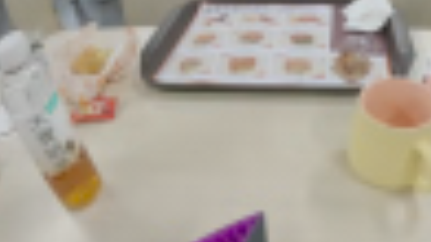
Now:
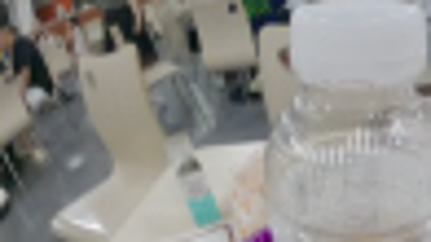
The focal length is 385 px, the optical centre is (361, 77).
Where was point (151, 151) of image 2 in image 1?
[46, 31]
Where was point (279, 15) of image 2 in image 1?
out of view
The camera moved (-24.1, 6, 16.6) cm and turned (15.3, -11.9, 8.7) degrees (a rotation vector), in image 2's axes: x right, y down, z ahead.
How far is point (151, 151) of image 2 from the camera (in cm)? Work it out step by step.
Match in image 1: (46, 31)
Lens distortion: too large to triangulate
Depth: about 107.0 cm
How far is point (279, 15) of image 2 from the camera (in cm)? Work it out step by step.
Match in image 1: out of view, so can't triangulate
Depth: about 234.6 cm
